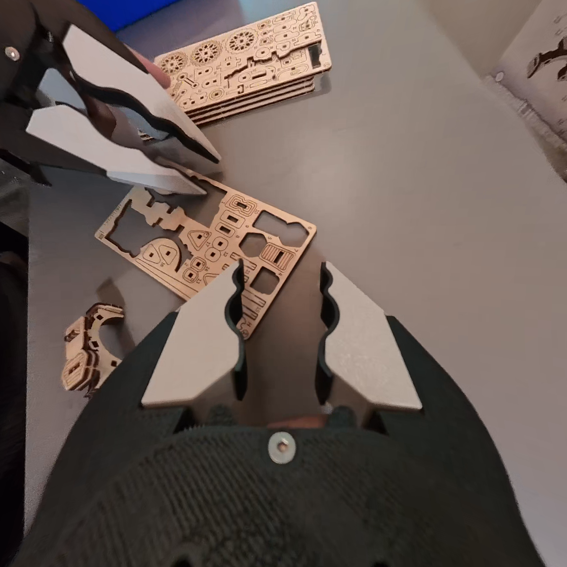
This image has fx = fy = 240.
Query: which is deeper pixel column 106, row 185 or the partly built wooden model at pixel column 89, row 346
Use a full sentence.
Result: Comparing pixel column 106, row 185 with the partly built wooden model at pixel column 89, row 346, the object at greater depth is pixel column 106, row 185.
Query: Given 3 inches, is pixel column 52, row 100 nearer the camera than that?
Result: nope
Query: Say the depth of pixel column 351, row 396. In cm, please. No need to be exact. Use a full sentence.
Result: Looking through the camera, pixel column 351, row 396 is about 7 centimeters away.
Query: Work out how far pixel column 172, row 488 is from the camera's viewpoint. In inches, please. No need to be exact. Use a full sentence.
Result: From the viewpoint of this photo, pixel column 172, row 488 is 2 inches away.
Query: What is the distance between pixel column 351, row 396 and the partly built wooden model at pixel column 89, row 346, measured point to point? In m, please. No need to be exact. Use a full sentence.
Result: Taking depth into account, pixel column 351, row 396 and the partly built wooden model at pixel column 89, row 346 are 0.15 meters apart.
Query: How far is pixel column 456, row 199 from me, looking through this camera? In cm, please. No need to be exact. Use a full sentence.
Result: In this image, the depth of pixel column 456, row 199 is roughly 15 centimeters.
